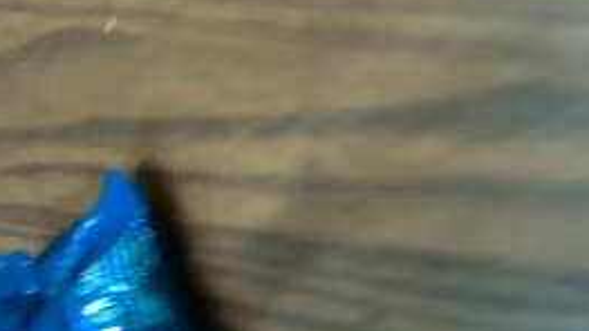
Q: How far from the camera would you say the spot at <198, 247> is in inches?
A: 5.8 inches.
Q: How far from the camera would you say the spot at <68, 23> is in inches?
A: 6.1 inches.
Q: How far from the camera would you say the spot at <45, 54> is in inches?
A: 6.4 inches.
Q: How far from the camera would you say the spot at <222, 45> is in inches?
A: 5.1 inches.
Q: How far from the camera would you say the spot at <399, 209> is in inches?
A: 4.5 inches.
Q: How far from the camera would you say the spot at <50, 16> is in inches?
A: 6.2 inches.
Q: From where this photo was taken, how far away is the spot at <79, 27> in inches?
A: 6.0 inches.
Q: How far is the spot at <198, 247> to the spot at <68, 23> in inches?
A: 2.2 inches.
